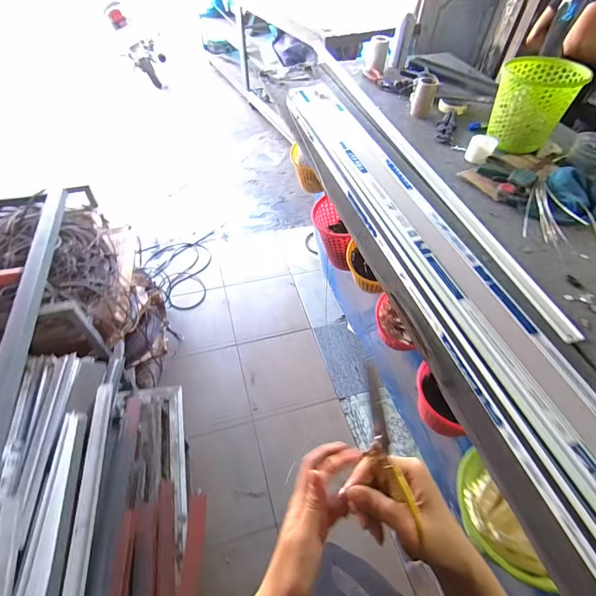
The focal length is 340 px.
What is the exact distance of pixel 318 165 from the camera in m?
0.987

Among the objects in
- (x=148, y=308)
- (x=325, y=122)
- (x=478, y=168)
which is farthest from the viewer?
(x=148, y=308)

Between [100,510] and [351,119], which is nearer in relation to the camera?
[100,510]

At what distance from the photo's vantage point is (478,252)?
2.535 ft

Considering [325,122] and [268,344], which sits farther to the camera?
[268,344]

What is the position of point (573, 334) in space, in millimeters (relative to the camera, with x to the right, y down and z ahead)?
(496, 66, 628)

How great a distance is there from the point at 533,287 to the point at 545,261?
4.42 inches

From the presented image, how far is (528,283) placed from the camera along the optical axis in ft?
2.314

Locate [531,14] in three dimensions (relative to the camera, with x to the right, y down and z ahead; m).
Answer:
(1.262, -1.540, 1.899)

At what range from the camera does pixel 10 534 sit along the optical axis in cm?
71.0

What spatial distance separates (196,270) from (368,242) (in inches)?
67.33

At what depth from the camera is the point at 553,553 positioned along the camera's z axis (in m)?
0.436

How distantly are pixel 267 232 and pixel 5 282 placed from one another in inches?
71.93

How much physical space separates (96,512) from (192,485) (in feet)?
2.306

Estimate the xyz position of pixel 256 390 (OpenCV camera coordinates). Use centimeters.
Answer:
(-21.9, 47.5, 175.0)

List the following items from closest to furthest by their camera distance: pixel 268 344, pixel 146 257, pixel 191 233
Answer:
1. pixel 268 344
2. pixel 146 257
3. pixel 191 233

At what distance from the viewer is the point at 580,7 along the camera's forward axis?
135.9 centimetres

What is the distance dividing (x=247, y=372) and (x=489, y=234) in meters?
1.351

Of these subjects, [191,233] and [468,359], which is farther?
[191,233]

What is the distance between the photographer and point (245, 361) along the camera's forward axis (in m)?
1.855

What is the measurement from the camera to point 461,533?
310mm

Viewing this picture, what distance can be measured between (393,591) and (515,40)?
2.817 m

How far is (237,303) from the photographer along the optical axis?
212.9cm
